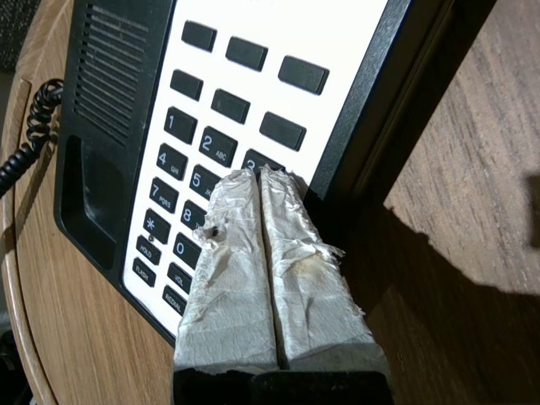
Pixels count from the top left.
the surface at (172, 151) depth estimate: 151 millimetres
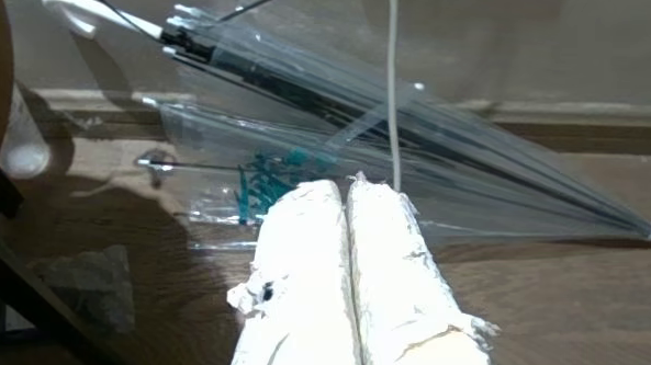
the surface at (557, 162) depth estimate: 771 millimetres
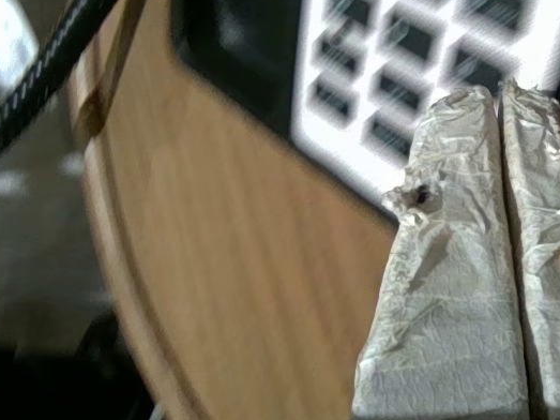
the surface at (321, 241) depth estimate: 246 millimetres
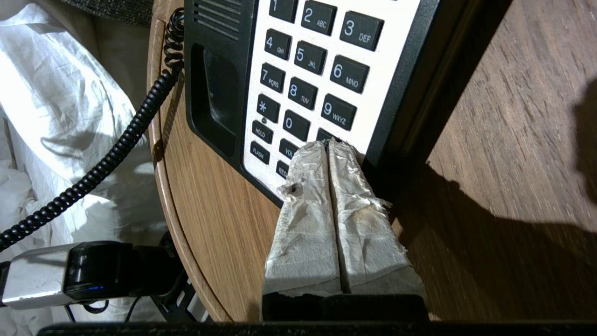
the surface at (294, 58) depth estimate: 125 millimetres
